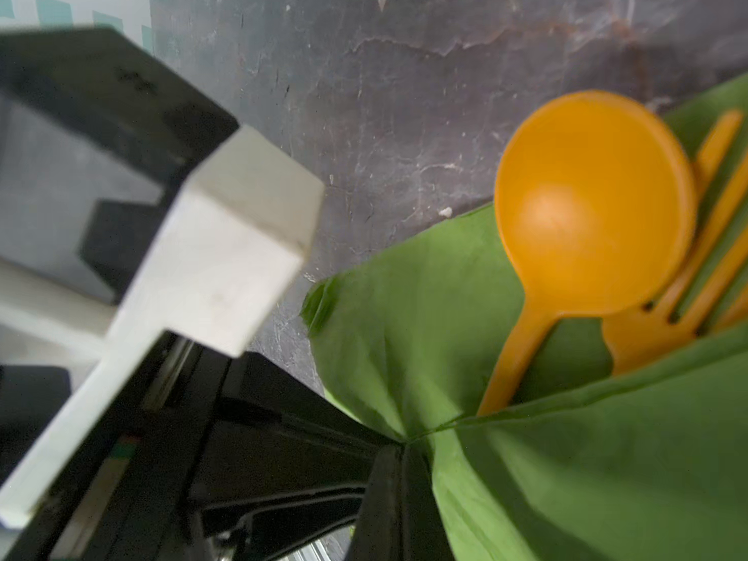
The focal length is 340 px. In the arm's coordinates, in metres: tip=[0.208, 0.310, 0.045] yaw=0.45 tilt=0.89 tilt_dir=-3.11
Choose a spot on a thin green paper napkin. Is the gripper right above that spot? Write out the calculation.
Thin green paper napkin: pixel (651, 486)
Where the gripper would land: (452, 436)
Error right in the picture ≈ 0.052 m
Error up in the picture ≈ 0.014 m, ignoring height (the point only appears below the landing spot because of the viewpoint)
Picture right, in the arm's axes = (cos(yaw), sin(yaw)) = (cos(0.45), sin(0.45)) = (0.900, 0.435)
Picture up, in the arm's axes = (-sin(yaw), cos(yaw)) = (-0.435, 0.900)
Move = error right × picture right + error up × picture up = 0.052 × (0.900, 0.435) + 0.014 × (-0.435, 0.900) = (0.041, 0.035) m
New position = tip + move = (0.208, 0.310) + (0.041, 0.035) = (0.249, 0.345) m
Distance to move = √(0.041² + 0.035²) = 0.054 m
Lined up (within 0.02 m)? 0.054 ≥ 0.02, so no
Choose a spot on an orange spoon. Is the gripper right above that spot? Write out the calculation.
Orange spoon: pixel (593, 187)
Where the gripper would land: (452, 436)
Error right in the picture ≈ 0.037 m
Error up in the picture ≈ 0.071 m
Picture right, in the arm's axes = (cos(yaw), sin(yaw)) = (cos(0.45), sin(0.45)) = (0.900, 0.435)
Picture up, in the arm's axes = (-sin(yaw), cos(yaw)) = (-0.435, 0.900)
Move = error right × picture right + error up × picture up = 0.037 × (0.900, 0.435) + 0.071 × (-0.435, 0.900) = (0.002, 0.080) m
New position = tip + move = (0.208, 0.310) + (0.002, 0.080) = (0.210, 0.390) m
Distance to move = √(0.002² + 0.080²) = 0.080 m
Lined up (within 0.02 m)? 0.080 ≥ 0.02, so no
